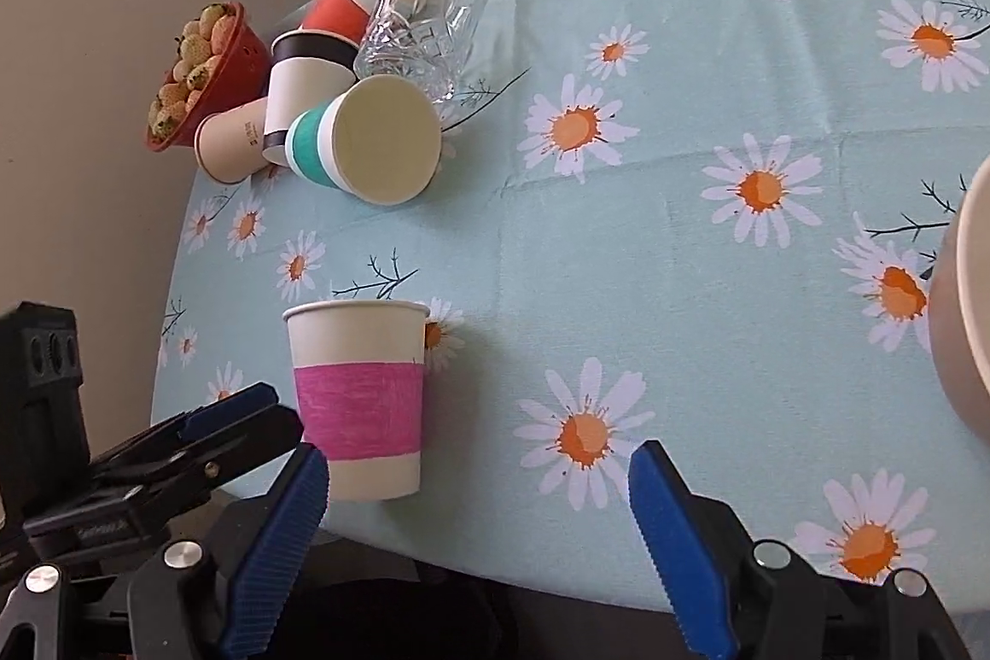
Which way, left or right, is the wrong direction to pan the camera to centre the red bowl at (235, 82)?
right
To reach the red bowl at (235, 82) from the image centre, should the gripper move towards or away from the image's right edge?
away from
